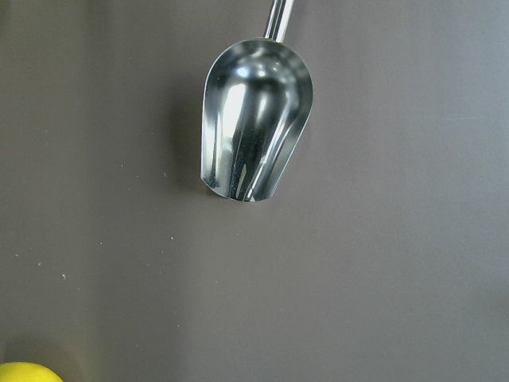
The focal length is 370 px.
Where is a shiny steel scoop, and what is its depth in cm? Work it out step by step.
Position in the image: (258, 87)
Endpoints: (253, 200), (260, 38)
Span in pixels = √((260 - 253)² + (200 - 38)²) = 162 px
Real span ≈ 14.2 cm
Depth = focal length · real span / span in pixels = 370 · 14.2 / 162 = 32.4 cm
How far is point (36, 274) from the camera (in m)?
0.360
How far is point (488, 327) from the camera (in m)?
0.356
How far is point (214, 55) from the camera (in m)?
0.361
